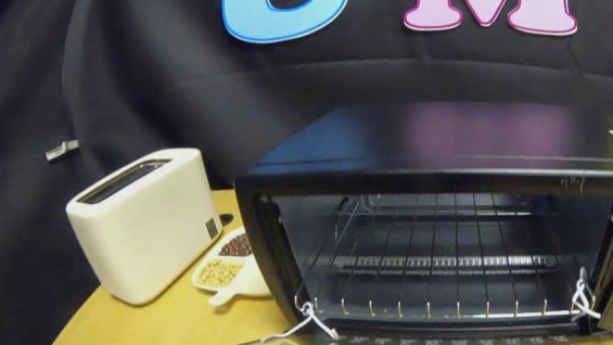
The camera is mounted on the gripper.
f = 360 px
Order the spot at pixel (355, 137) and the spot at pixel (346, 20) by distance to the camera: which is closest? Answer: It looks like the spot at pixel (355, 137) is nearer.
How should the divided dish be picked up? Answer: Grip it gently by its handle and keep it level so the contents don't spill.
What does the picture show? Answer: A white toaster, a divided white dish of small beans or grains, and an open black oven with a wire rack sit on a yellowish table in front of a dark cloth with colourful letters.
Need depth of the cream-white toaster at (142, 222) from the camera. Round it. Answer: About 42 cm.
